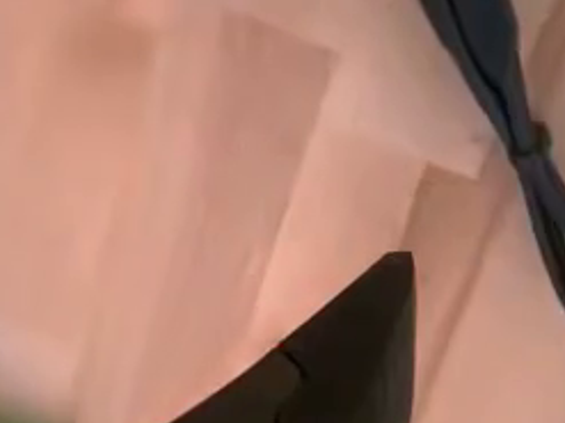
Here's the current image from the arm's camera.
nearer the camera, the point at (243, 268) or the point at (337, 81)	point at (337, 81)
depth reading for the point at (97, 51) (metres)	0.193
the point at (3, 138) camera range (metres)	0.210
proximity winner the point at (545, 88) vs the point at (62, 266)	point at (545, 88)
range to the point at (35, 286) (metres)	0.227
